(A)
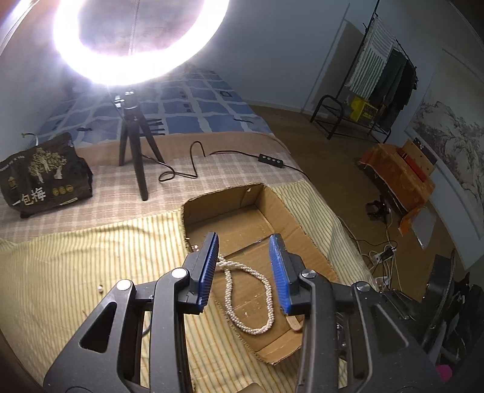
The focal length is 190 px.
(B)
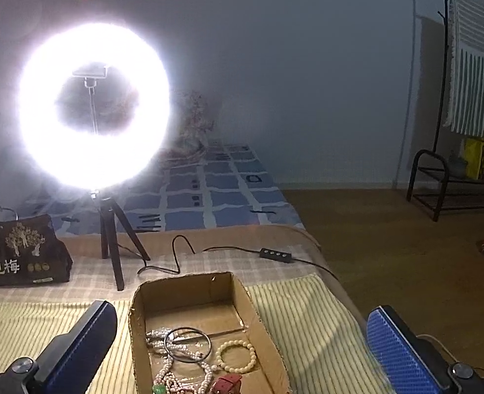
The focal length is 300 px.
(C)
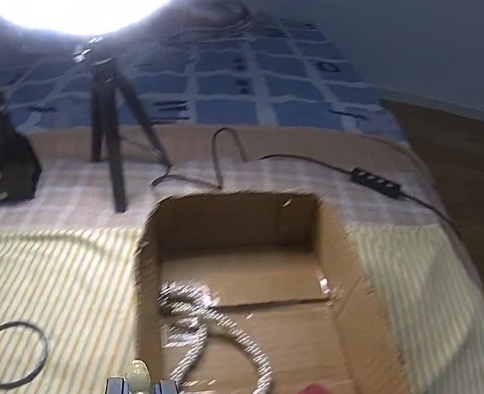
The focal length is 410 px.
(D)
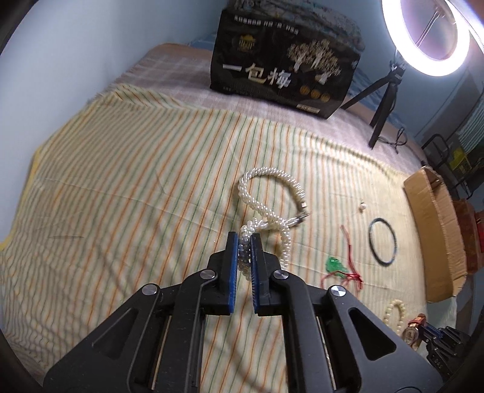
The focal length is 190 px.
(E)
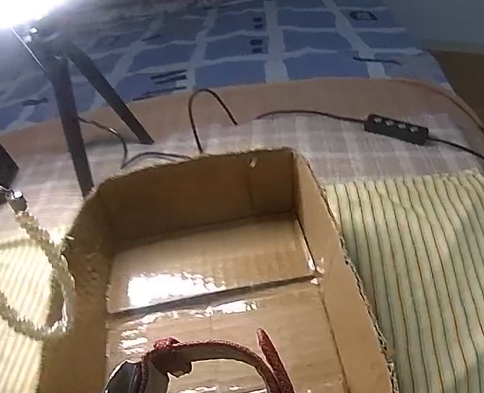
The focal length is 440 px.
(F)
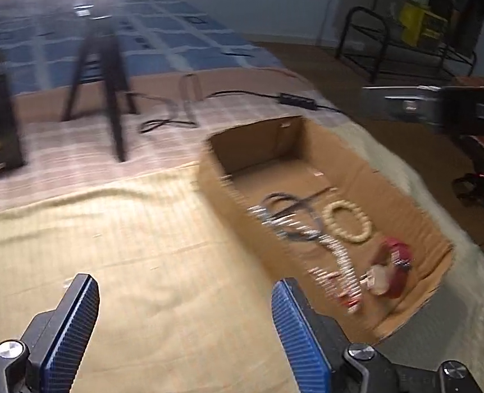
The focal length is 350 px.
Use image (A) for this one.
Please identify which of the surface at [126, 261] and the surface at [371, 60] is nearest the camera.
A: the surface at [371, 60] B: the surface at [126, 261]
B: the surface at [126, 261]
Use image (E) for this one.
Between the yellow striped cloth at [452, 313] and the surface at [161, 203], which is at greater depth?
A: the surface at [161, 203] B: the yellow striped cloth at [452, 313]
A: the surface at [161, 203]
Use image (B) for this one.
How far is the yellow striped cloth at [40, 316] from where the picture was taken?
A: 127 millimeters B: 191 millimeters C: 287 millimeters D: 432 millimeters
D: 432 millimeters
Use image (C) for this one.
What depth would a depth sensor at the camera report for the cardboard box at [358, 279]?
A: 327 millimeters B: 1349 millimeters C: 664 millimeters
A: 327 millimeters
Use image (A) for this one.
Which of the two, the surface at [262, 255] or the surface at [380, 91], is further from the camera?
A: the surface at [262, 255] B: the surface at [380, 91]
B: the surface at [380, 91]
